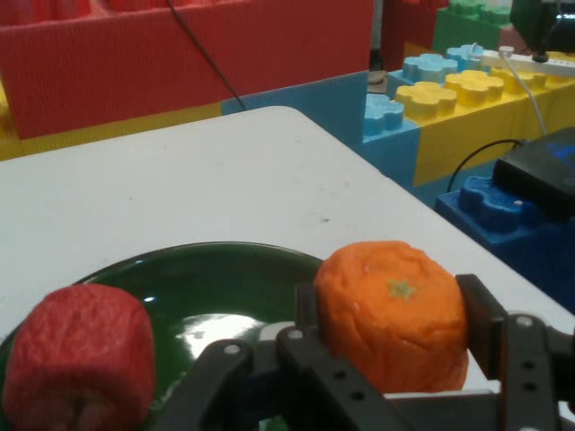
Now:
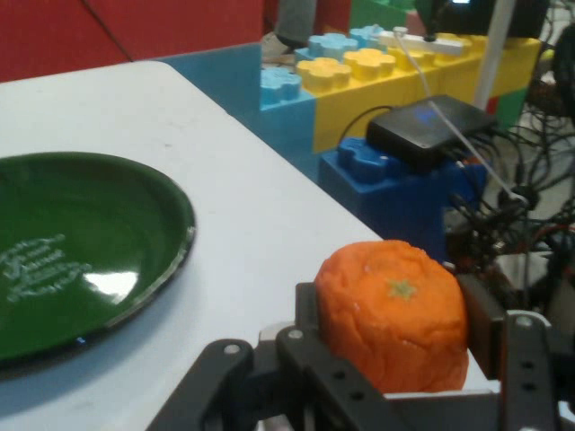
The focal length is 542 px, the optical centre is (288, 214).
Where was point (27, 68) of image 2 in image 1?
[130, 108]
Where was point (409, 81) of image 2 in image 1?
[518, 105]
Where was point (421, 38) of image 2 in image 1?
[530, 58]
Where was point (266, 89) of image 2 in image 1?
[368, 119]
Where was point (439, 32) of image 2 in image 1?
[547, 51]
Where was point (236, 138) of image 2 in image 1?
[403, 209]
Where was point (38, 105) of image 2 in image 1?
[167, 165]
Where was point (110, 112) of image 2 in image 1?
[248, 174]
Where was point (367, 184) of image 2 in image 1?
[498, 233]
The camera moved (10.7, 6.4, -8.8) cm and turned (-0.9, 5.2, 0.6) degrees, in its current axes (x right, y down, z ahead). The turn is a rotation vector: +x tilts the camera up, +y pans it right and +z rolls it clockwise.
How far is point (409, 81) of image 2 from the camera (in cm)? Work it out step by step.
In image 1: (518, 105)
Lens distortion: small
Corrected for the turn = (518, 105) rotated by (0.9, -5.2, -0.6) degrees = (461, 98)
Disparity in x = 461 - 409 = 52 px
Pixels from centre = 461 - 288 = 173 px
Depth = (focal length · move right - pixels from centre · move ahead) / disparity = (542 · 10.7 - 173 · (-8.8)) / 52 = (5799.4 - (-1522.4)) / 52 = 7321.8 / 52 = 140.8 cm
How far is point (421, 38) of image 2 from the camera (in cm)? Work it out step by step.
In image 1: (530, 58)
Lens distortion: small
Corrected for the turn = (530, 58) rotated by (0.9, -5.2, -0.6) degrees = (472, 52)
Disparity in x = 472 - 421 = 51 px
Pixels from centre = 472 - 288 = 184 px
Depth = (focal length · move right - pixels from centre · move ahead) / disparity = (542 · 10.7 - 184 · (-8.8)) / 51 = (5799.4 - (-1619.2)) / 51 = 7418.6 / 51 = 145.5 cm
